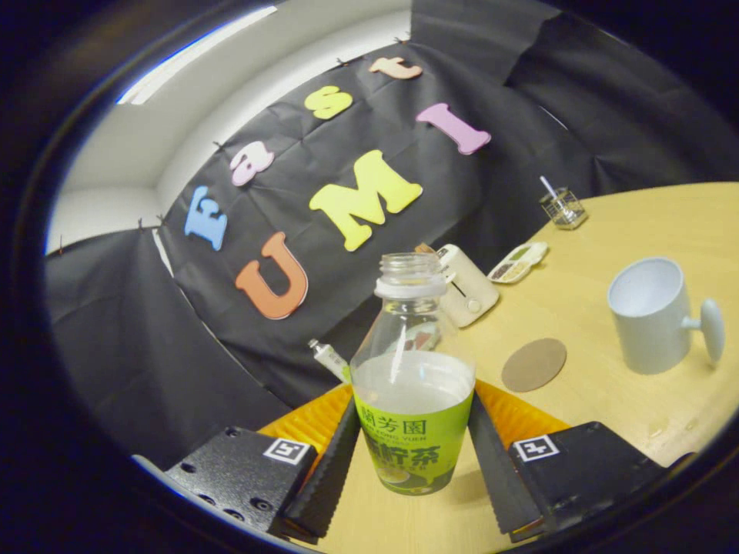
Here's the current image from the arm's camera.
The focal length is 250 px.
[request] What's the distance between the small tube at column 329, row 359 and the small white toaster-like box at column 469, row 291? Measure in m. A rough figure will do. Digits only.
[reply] 0.39
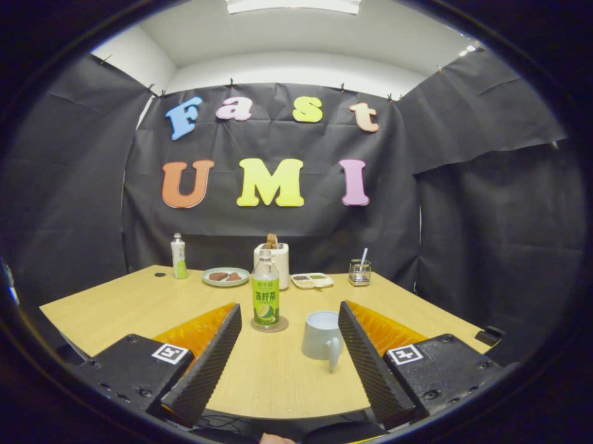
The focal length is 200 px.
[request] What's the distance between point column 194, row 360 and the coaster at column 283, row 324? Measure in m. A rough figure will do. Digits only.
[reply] 0.40
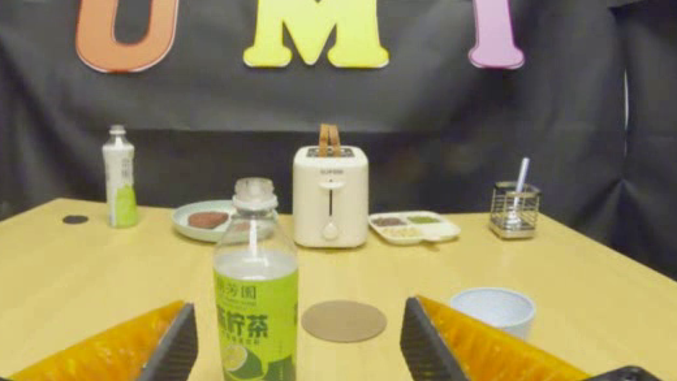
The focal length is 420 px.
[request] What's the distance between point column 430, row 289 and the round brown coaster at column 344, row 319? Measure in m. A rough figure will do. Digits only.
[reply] 0.14
